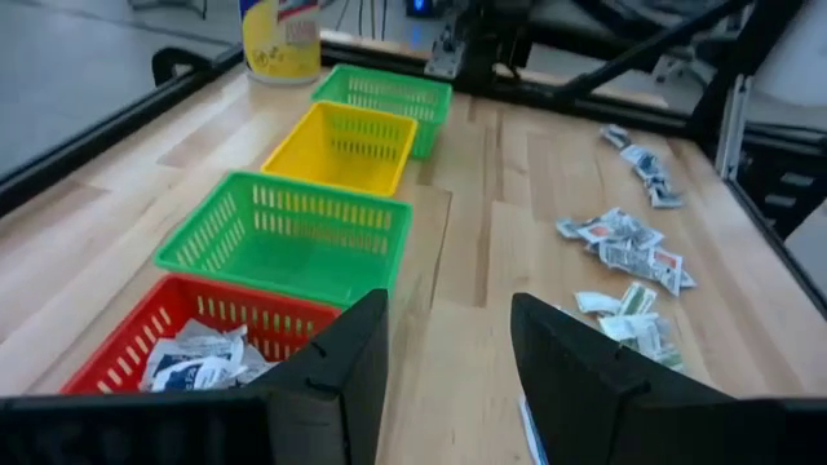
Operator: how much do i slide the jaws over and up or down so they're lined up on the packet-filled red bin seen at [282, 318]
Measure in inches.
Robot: left by 3.6, down by 3.1
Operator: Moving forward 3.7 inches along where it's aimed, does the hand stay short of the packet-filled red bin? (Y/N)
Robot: Y
